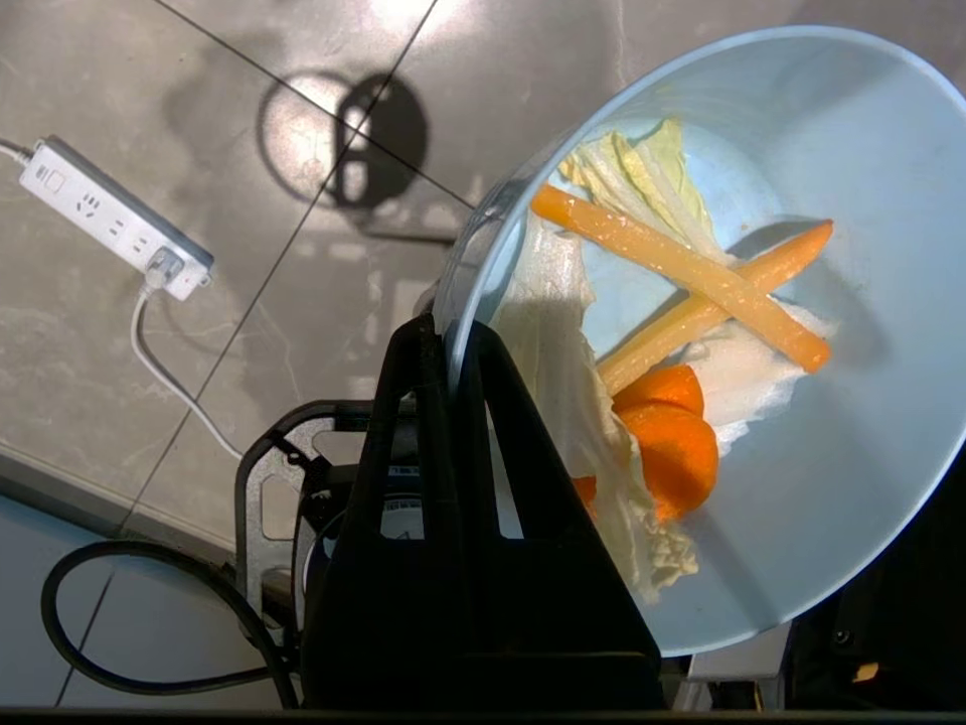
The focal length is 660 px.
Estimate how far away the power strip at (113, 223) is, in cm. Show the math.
True size ~ 6.2 cm
Endpoints: (100, 242), (134, 196)
Apparent size = sqrt((134 - 100)**2 + (242 - 196)**2) = 57 px
Distance = focal length * true size / apparent size = 660 * 6.2 / 57 = 71.8 cm
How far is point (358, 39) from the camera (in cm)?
66.0
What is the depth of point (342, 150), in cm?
71.2
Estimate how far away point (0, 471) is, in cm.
90.7
